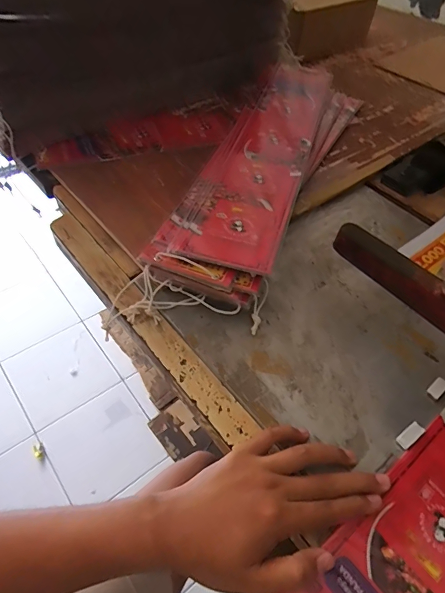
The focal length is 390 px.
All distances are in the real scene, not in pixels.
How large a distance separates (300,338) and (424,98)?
697 mm

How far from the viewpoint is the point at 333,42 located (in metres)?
0.93

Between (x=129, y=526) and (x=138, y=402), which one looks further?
(x=138, y=402)

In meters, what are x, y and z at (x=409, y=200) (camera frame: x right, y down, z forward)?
(0.292, -0.150, 0.617)

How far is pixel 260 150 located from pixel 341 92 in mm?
340

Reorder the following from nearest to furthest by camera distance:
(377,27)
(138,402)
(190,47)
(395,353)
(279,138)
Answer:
(395,353) → (279,138) → (190,47) → (377,27) → (138,402)

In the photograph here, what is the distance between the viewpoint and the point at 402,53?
99.5cm

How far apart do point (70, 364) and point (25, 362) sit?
0.504ft

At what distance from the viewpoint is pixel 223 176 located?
0.53 m

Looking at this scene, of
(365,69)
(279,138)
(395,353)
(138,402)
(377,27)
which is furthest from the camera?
(138,402)

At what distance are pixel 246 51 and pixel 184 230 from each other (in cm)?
51.8

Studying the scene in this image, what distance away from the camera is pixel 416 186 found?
630 mm

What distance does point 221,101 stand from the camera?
29.89 inches

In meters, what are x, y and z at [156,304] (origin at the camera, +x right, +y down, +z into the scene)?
(-0.074, 0.009, 0.442)

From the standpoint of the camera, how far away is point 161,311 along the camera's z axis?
44.1 centimetres

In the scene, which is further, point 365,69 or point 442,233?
point 365,69

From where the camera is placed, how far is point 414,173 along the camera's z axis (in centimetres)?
62.3

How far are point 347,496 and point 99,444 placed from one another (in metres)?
1.09

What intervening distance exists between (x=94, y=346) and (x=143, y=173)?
1016 mm

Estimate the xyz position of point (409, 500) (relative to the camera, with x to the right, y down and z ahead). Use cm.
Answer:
(15.9, 17.4, 33.6)

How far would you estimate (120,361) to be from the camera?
1.43 m

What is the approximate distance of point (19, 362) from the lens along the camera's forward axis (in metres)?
1.38

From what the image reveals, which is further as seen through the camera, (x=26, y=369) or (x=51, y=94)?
(x=26, y=369)
